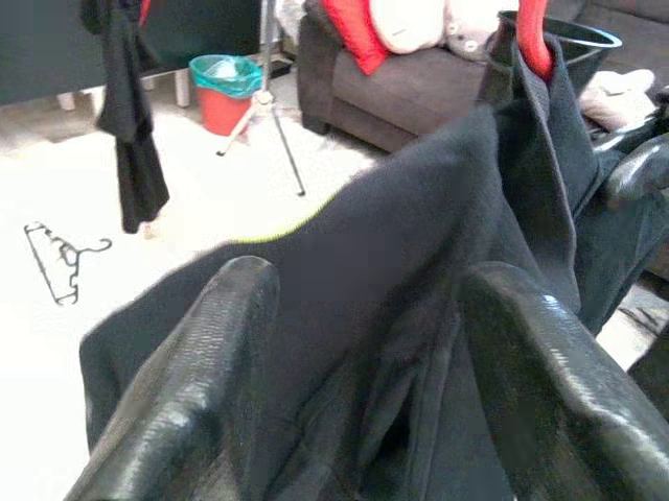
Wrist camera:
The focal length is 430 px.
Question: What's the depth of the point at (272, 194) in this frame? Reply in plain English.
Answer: Approximately 148.9 cm.

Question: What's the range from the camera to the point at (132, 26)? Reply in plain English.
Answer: 81.6 cm from the camera.

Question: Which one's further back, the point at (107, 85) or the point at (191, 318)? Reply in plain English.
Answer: The point at (107, 85) is farther.

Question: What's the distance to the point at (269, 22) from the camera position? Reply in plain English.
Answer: 125.0 cm, roughly.

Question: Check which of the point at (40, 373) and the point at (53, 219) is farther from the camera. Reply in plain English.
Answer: I'd go with the point at (53, 219).

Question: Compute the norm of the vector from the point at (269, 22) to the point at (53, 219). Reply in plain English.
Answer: Somewhere around 86.0 cm.

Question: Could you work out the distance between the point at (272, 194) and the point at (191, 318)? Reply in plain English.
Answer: Estimated: 145.2 cm.

